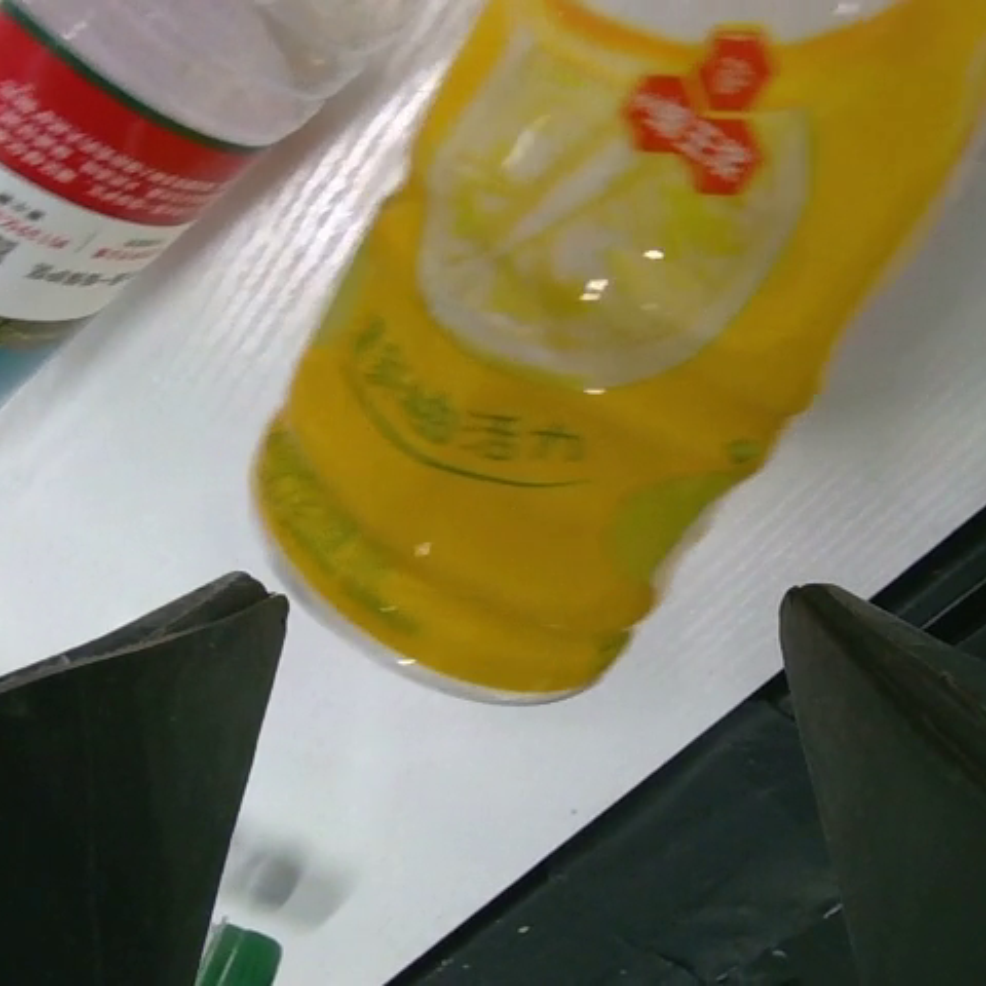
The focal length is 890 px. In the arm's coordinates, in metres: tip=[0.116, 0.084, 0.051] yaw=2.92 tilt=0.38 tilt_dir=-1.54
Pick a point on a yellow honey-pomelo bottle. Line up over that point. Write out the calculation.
Yellow honey-pomelo bottle: at (572, 339)
Spot straight below the gripper: (553, 474)
Offset right in the picture ~ 0.005 m
Offset up in the picture ~ 0.040 m
Picture right, in the arm's axes = (cos(yaw), sin(yaw)) = (cos(2.92), sin(2.92)) = (-0.976, 0.220)
Picture up, in the arm's axes = (-sin(yaw), cos(yaw)) = (-0.220, -0.976)
Move = offset right * picture right + offset up * picture up = 0.005 * (-0.976, 0.220) + 0.040 * (-0.220, -0.976) = (-0.014, -0.038) m
New position = tip + move = (0.116, 0.084) + (-0.014, -0.038) = (0.102, 0.046) m
Distance to move = sqrt((-0.014)**2 + (-0.038)**2) = 0.040 m
Lined up before moving (within 0.02 m)? 0.040 >= 0.02, so no
